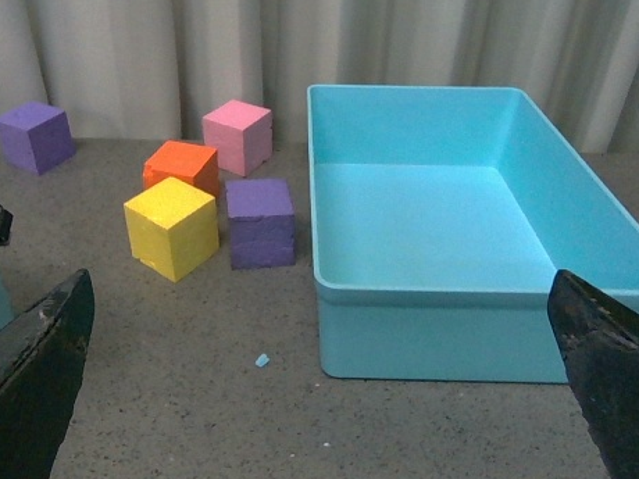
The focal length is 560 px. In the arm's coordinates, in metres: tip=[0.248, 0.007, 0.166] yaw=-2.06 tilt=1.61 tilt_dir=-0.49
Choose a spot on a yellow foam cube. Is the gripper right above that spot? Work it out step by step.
Yellow foam cube: at (172, 217)
Going straight down, the gripper lands: below the picture
Gap right in the picture ~ -0.094 m
Gap up in the picture ~ 0.319 m
Picture right, in the arm's axes = (cos(yaw), sin(yaw)) = (cos(-2.06), sin(-2.06)) = (-0.470, -0.883)
Picture up, in the arm's axes = (-sin(yaw), cos(yaw)) = (0.883, -0.470)
Move = gap right * picture right + gap up * picture up = -0.094 * (-0.470, -0.883) + 0.319 * (0.883, -0.470) = (0.326, -0.067) m
Target = tip + move = (0.248, 0.007) + (0.326, -0.067) = (0.574, -0.060) m
Length of the move = sqrt(0.326**2 + (-0.067)**2) = 0.333 m
Lined up (within 0.02 m)? 0.333 >= 0.02, so no
